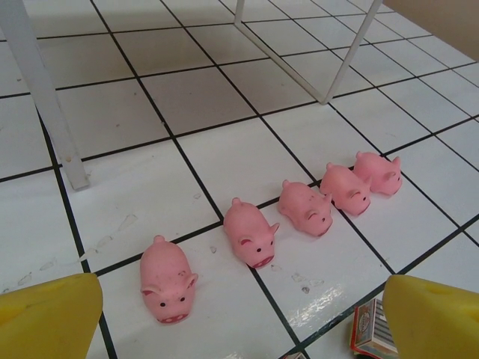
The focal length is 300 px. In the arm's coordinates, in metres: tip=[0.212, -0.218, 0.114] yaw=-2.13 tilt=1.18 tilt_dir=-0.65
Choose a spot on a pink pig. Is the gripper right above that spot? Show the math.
Pink pig: pixel (168, 280)
Going straight down, the gripper lands at: (204, 354)
Offset right in the picture ≈ -0.026 m
Offset up in the picture ≈ 0.032 m
Picture right, in the arm's axes = (cos(yaw), sin(yaw)) = (cos(-2.13), sin(-2.13)) = (-0.531, -0.848)
Picture up, in the arm's axes = (-sin(yaw), cos(yaw)) = (0.848, -0.531)
Move = offset right * picture right + offset up * picture up = -0.026 * (-0.531, -0.848) + 0.032 * (0.848, -0.531) = (0.041, 0.005) m
Target = tip + move = (0.212, -0.218) + (0.041, 0.005) = (0.253, -0.213) m
Length of the move = sqrt(0.041^2 + 0.005^2) = 0.041 m
Lined up (within 0.02 m)? 0.041 >= 0.02, so no
